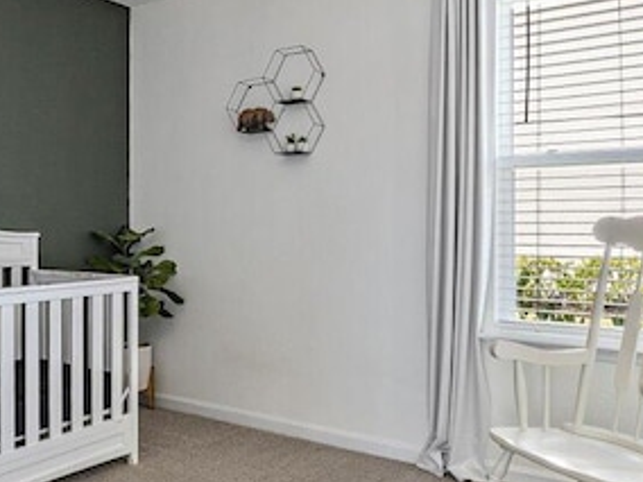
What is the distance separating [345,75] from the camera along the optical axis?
336cm

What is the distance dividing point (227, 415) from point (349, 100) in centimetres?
170

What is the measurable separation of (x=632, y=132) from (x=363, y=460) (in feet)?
5.56

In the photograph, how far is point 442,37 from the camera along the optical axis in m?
3.03

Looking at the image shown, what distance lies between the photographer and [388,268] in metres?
3.28

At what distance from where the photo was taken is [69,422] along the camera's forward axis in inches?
107

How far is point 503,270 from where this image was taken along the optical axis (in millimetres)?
3092

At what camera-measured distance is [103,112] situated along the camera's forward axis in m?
3.81

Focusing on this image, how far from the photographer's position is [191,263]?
3.84 m

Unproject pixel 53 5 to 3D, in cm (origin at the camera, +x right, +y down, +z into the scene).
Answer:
(-137, -120, 347)

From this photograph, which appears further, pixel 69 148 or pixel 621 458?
pixel 69 148

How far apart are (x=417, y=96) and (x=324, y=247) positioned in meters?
0.81

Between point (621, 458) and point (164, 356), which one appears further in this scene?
point (164, 356)

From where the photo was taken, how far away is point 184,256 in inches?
152

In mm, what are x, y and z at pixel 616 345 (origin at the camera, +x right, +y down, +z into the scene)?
(1050, 377, 2867)

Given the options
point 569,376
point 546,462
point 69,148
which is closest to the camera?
point 546,462

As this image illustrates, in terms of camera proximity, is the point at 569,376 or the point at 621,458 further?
the point at 569,376

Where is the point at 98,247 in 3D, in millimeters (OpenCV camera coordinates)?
(-1225, 39, 3800)

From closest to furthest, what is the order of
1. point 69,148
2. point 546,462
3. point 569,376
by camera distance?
point 546,462
point 569,376
point 69,148

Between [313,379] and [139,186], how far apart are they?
148cm

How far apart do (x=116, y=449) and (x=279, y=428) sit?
90 cm

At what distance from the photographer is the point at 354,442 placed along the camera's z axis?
3.36m

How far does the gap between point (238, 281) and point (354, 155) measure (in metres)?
0.90
